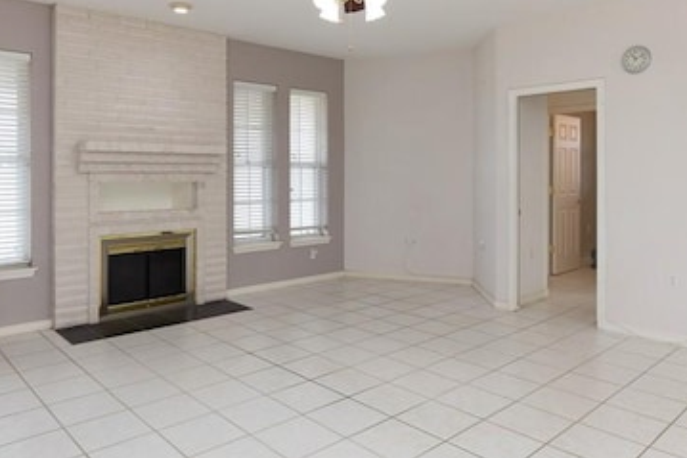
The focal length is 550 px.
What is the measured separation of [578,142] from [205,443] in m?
6.83

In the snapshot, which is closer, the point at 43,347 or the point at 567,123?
the point at 43,347

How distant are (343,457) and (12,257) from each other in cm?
343

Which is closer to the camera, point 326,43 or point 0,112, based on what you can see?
point 0,112

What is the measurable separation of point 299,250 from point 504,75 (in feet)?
10.1

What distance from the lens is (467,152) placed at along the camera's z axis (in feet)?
21.4

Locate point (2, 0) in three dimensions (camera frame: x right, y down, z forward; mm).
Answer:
(-2831, -1888, 4277)

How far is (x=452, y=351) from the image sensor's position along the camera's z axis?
4393 millimetres

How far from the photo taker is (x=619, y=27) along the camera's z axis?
15.1 ft

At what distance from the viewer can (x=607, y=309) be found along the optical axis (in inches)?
196

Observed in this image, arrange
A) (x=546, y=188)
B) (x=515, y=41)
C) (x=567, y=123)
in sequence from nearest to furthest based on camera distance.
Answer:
(x=515, y=41) → (x=546, y=188) → (x=567, y=123)

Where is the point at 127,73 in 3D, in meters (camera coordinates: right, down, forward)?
(-2.05, -1.47, 5.01)

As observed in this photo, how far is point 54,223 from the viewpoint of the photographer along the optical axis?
4.71 meters

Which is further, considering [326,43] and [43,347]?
[326,43]

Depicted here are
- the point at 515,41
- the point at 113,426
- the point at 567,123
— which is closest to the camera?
the point at 113,426

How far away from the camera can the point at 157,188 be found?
5.58 m

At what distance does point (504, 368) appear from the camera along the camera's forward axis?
13.3ft

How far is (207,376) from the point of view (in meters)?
3.82

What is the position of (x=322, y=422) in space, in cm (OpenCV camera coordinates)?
(-12, 103, 318)

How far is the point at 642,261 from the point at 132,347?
415 centimetres

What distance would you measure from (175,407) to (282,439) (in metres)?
0.75

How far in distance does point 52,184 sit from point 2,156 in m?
0.45

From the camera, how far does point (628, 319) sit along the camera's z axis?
4871 mm
